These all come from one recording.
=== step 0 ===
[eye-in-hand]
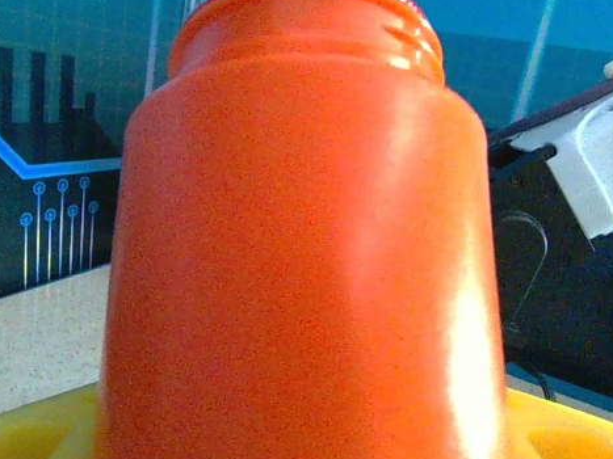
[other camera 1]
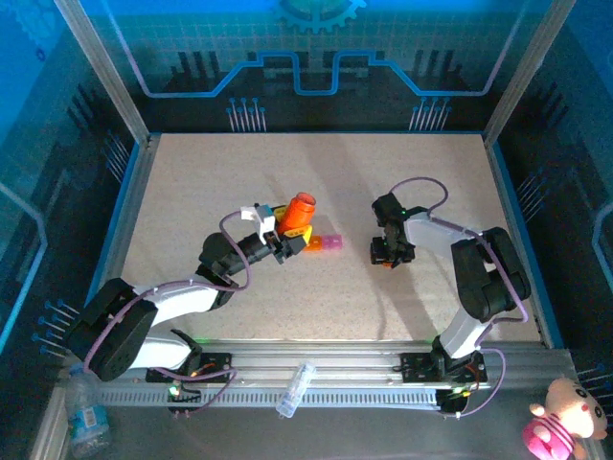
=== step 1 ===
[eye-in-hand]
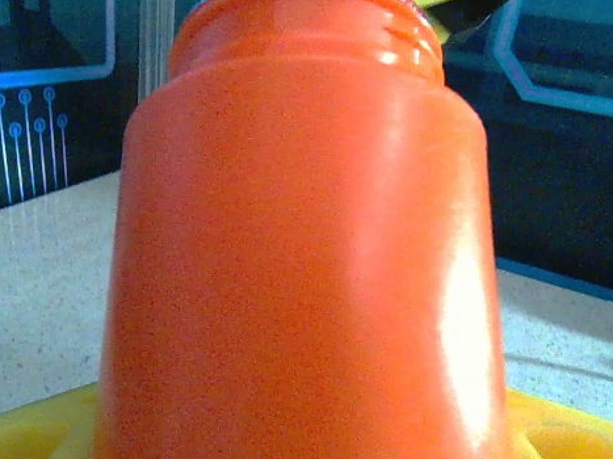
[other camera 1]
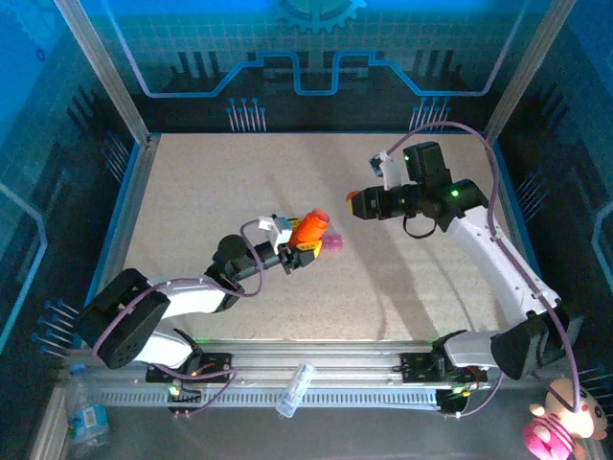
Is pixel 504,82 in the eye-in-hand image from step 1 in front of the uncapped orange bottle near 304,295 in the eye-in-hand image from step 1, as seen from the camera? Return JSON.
{"value": false}
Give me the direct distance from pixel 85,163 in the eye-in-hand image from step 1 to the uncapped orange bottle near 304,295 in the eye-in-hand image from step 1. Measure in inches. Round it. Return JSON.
{"value_in": 31}
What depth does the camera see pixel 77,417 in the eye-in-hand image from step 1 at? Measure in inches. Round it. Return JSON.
{"value_in": 3}
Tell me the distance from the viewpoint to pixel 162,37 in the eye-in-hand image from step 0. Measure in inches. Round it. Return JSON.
{"value_in": 31}
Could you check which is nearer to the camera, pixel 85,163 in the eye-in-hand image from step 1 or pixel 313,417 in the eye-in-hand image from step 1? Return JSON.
{"value": "pixel 313,417 in the eye-in-hand image from step 1"}
